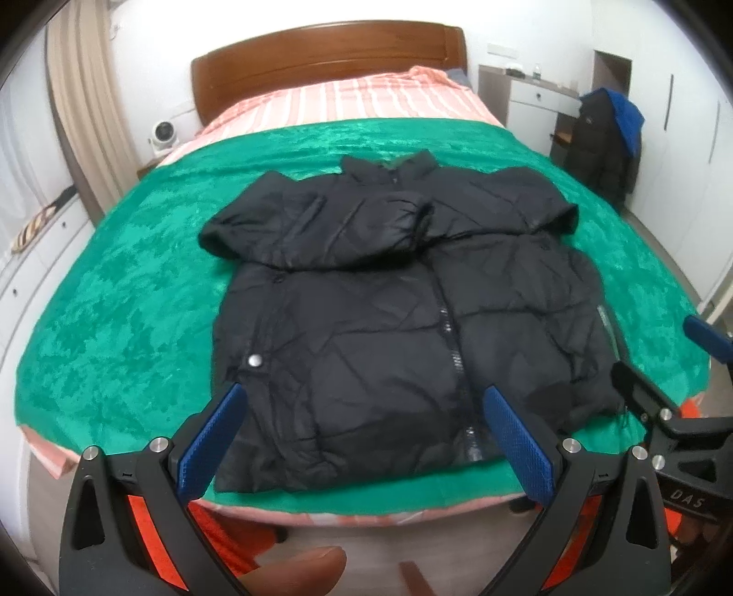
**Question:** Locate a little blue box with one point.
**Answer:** no little blue box visible

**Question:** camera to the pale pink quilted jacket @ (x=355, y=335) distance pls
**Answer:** can't see any pale pink quilted jacket

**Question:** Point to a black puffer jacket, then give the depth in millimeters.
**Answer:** (x=390, y=303), 294 mm

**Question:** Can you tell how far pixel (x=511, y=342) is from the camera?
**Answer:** approx. 249 mm

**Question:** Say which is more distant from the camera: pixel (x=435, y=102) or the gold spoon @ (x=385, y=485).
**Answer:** can't see any gold spoon

